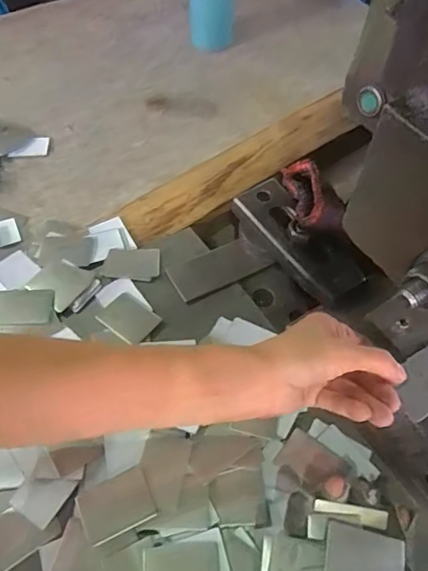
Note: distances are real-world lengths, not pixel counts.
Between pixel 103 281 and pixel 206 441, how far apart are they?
0.176 m

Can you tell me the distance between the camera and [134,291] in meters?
0.455

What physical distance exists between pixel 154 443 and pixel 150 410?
89mm

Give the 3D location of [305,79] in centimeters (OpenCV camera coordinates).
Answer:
(13.1, -29.4, 69.8)

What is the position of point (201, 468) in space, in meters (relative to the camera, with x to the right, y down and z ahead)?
(-0.009, 0.131, 0.362)

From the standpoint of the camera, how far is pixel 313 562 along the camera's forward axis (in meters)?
0.299

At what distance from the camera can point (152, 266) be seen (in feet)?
1.534

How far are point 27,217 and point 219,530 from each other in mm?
398

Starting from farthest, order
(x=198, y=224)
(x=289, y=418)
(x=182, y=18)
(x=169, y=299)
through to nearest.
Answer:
(x=182, y=18)
(x=198, y=224)
(x=169, y=299)
(x=289, y=418)

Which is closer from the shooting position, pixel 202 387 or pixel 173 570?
pixel 202 387

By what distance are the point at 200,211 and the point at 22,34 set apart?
479mm

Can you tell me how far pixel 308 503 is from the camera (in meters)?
0.316

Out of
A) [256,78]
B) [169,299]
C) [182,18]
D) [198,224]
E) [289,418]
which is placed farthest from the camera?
[182,18]

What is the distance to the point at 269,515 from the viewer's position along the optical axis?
35.0 cm

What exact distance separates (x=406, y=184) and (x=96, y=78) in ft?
2.039

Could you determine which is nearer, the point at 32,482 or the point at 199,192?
the point at 32,482

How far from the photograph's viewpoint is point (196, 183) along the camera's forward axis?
537 mm

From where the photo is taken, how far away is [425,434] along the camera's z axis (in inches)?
14.21

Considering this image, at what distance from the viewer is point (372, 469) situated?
0.374 m

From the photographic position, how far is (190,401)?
11.57 inches

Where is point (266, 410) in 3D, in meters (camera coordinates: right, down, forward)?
(0.032, 0.075, 0.302)

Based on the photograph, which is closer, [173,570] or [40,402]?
[40,402]

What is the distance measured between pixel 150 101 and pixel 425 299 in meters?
0.566
